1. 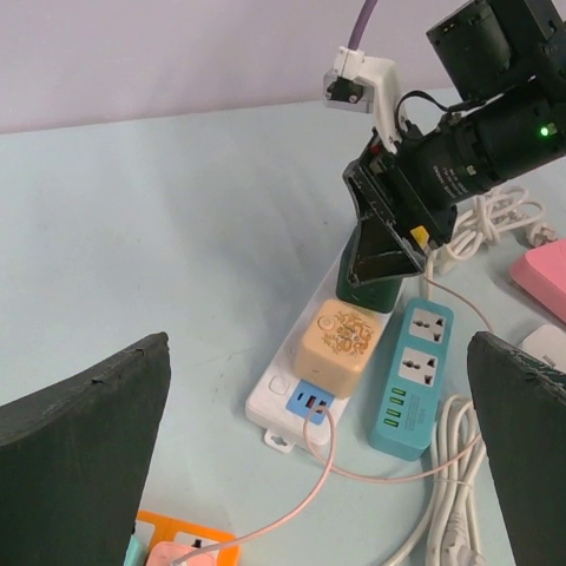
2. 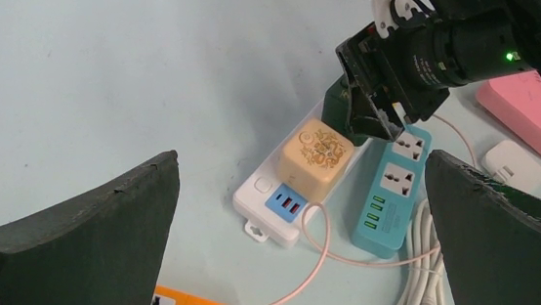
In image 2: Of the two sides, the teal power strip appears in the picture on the right.
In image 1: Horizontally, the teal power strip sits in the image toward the right.
